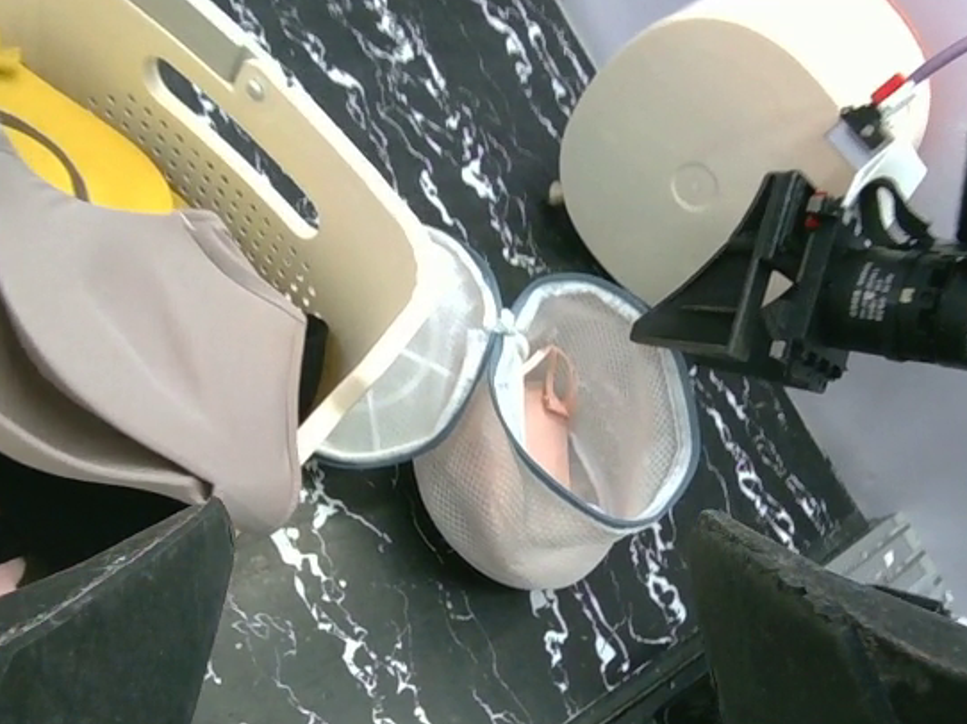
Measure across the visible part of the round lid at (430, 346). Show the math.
Actual size ≈ 14.0 cm
Endpoints: (371, 466), (476, 257)
Size in the image = √((476 − 371)² + (466 − 257)²) = 234 px
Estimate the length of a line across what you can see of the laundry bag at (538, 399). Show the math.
Actual size ≈ 19.9 cm
Endpoints: (458, 552), (602, 281)
Size in the image = √((602 − 458)² + (552 − 281)²) = 307 px
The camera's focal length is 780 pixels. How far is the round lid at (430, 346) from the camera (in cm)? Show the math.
Depth = focal length × actual size ÷ size in the image = 780 × 14.0 ÷ 234 = 46.7 cm
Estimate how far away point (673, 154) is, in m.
0.58
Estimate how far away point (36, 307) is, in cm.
24.5
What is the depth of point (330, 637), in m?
0.46
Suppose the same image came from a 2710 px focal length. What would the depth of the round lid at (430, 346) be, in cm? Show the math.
Depth = focal length × actual size ÷ size in the image = 2710 × 14.0 ÷ 234 = 162.1 cm
